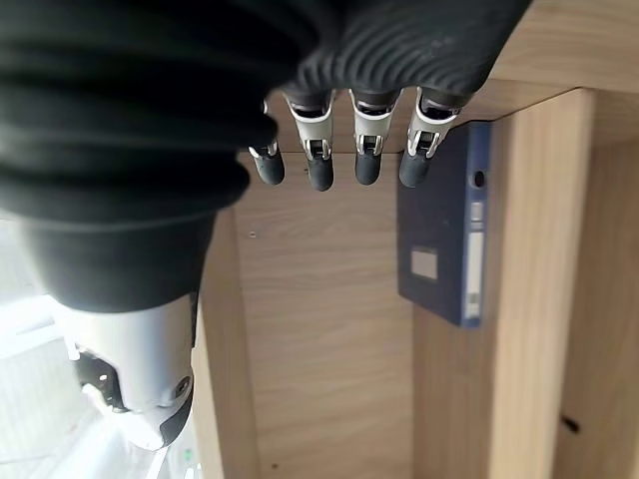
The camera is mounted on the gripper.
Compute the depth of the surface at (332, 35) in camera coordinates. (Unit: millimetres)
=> Approx. 66 mm
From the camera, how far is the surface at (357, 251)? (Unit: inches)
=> Approx. 22.7 in
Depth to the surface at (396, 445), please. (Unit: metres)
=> Approx. 0.669 m
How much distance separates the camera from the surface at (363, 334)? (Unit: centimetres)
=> Approx. 61.0 cm
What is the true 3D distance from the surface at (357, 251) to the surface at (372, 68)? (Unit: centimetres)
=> Approx. 50.3 cm
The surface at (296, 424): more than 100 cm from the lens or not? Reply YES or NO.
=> NO
